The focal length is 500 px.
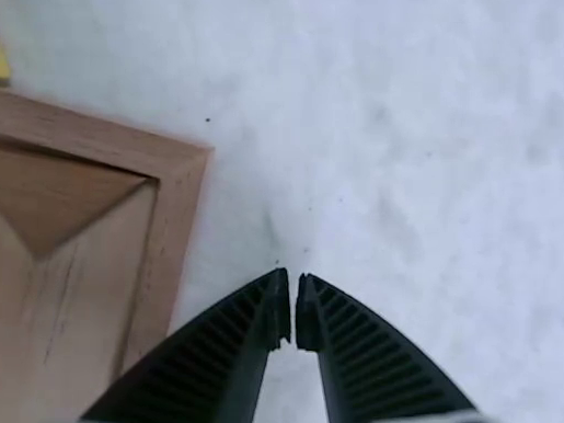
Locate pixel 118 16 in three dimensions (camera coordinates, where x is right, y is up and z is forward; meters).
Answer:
(-0.039, 0.047, 0.121)

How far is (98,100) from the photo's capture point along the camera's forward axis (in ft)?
0.411

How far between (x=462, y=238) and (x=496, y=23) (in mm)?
52

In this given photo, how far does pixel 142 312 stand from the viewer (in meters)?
0.129

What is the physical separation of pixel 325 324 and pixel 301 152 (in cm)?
4.4

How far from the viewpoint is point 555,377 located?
13.5cm

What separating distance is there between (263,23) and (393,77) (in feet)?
0.111

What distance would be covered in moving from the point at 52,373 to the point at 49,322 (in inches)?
0.61

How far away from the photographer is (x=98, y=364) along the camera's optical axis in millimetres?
138

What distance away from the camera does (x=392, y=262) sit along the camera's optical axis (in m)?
0.130

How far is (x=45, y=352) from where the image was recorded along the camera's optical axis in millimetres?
137

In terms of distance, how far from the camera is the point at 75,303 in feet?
0.437

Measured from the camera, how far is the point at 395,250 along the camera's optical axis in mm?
130

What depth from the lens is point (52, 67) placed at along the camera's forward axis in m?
0.124

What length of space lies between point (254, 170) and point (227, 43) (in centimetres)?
3.1

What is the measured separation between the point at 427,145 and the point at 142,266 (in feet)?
0.256

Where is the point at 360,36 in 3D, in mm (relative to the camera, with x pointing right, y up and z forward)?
(19, 42, 118)

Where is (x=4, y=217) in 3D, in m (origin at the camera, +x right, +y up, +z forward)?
(-0.070, -0.002, 0.128)
